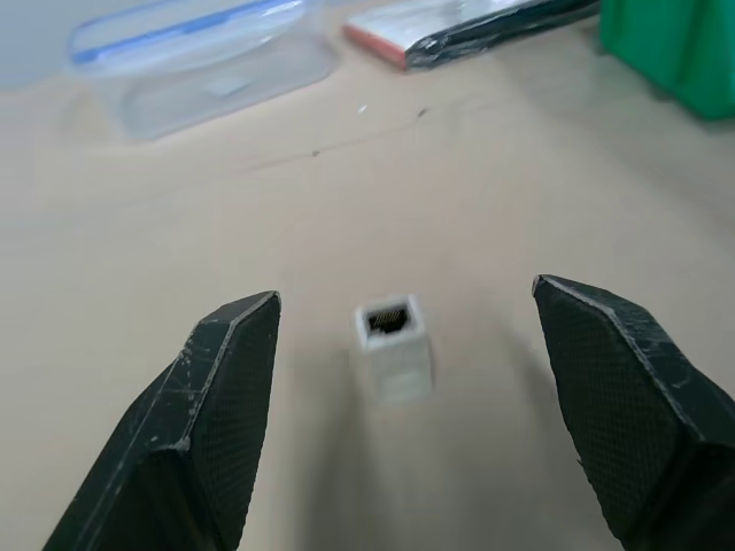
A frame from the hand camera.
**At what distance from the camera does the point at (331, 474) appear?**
11.8 cm

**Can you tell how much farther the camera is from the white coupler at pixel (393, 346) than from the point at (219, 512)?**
5.7 cm

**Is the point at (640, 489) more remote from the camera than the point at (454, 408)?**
No

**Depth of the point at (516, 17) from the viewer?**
30.2 cm

